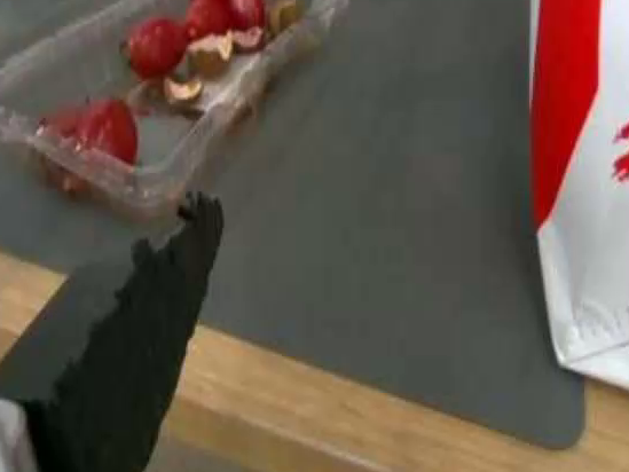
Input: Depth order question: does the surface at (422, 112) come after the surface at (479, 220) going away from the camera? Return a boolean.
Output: True
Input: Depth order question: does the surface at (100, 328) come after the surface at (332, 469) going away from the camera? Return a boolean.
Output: False
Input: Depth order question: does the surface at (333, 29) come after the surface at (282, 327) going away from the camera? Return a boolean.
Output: True
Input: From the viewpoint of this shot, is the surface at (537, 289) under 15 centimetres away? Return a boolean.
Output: False
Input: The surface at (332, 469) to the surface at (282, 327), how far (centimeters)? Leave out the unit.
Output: 5.0
